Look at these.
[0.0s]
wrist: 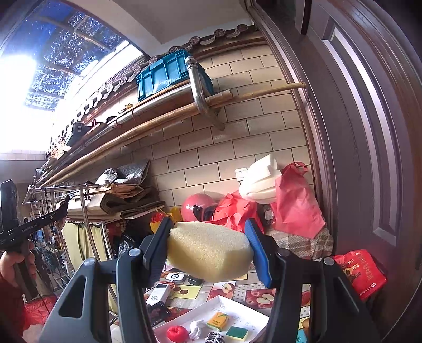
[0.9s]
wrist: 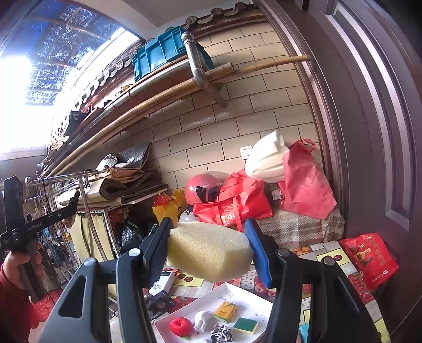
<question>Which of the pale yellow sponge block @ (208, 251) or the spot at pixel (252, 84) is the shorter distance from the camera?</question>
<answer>the pale yellow sponge block @ (208, 251)</answer>
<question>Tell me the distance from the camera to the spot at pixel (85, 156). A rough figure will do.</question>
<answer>168 cm</answer>
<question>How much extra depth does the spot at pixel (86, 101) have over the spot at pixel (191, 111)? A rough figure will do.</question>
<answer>24 cm</answer>
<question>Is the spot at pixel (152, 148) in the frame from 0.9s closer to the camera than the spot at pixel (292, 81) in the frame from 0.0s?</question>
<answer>no</answer>
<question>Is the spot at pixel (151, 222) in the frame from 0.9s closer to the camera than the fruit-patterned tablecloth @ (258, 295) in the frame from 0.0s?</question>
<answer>no</answer>
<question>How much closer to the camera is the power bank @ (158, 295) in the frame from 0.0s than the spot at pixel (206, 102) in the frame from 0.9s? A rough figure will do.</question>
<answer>55 cm</answer>
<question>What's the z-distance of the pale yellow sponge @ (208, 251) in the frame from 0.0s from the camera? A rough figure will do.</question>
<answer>9 cm</answer>
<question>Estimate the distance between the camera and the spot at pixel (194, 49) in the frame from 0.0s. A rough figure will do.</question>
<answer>110 cm</answer>
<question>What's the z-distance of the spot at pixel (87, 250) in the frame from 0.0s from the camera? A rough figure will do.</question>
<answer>109 cm</answer>
